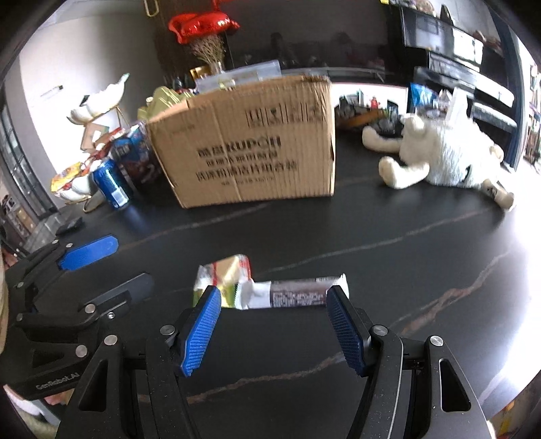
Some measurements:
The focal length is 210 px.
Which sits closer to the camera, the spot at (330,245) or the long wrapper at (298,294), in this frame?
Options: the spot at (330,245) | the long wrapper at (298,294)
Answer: the long wrapper at (298,294)
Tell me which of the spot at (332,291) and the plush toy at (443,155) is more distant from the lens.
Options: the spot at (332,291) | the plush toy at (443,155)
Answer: the plush toy at (443,155)
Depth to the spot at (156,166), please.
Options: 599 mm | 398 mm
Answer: 398 mm
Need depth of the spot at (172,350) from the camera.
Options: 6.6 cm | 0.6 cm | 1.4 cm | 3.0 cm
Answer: 6.6 cm
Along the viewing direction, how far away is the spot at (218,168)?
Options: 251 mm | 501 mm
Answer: 251 mm
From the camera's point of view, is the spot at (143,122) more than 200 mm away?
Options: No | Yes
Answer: Yes
